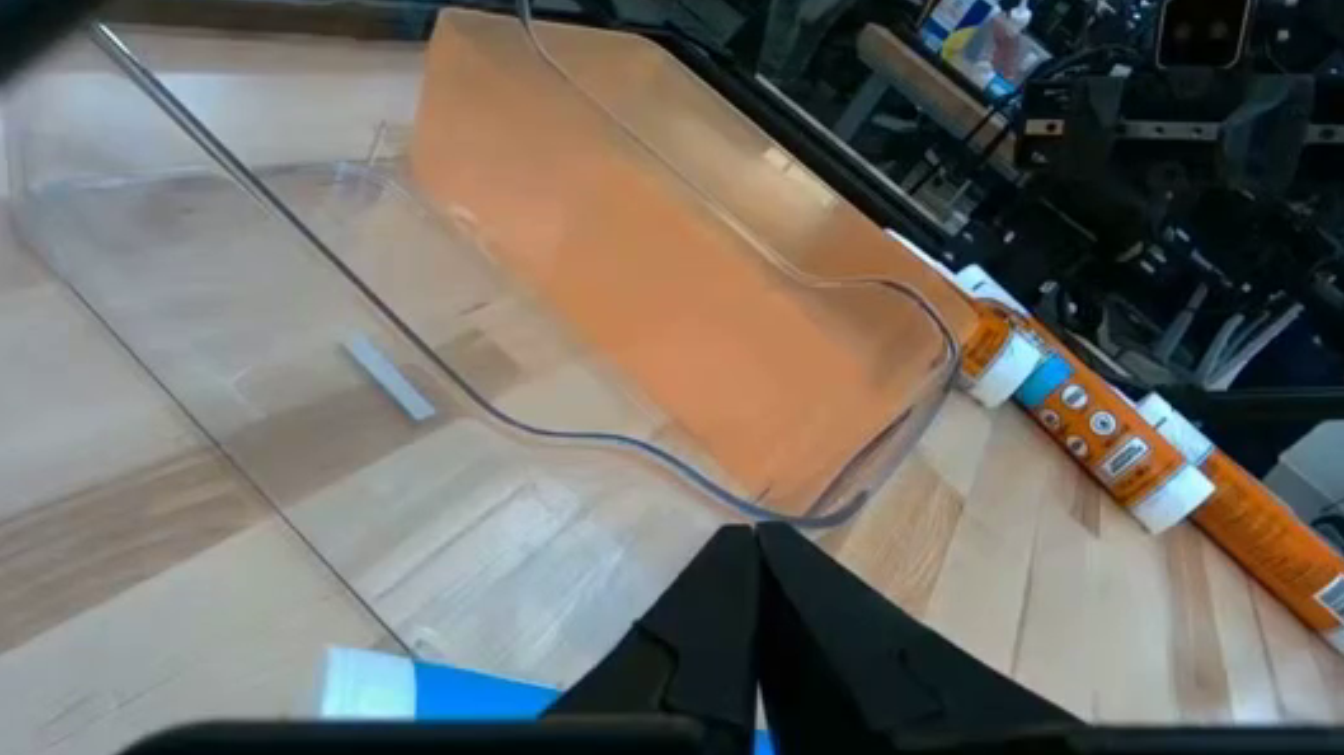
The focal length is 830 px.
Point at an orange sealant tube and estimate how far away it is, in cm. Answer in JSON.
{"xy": [1279, 550], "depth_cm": 59.9}
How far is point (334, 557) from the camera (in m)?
0.218
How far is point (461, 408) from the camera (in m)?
0.284
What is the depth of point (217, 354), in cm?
24.3
